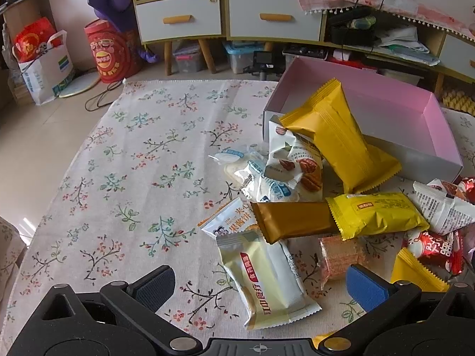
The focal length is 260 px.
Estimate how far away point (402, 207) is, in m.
0.220
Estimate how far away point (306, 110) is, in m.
0.247
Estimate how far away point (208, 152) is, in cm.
31.4
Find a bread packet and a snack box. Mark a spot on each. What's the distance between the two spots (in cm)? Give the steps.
Bread packet: at (263, 271), depth ≈ 20.9 cm
Snack box: at (398, 117), depth ≈ 37.2 cm
Offset across the image ≈ 29.6 cm
Depth offset = 37.2 − 20.9 = 16.3 cm
Total distance = √(offset across the image² + depth offset²) = √(29.6² + 16.3²) = 33.8 cm
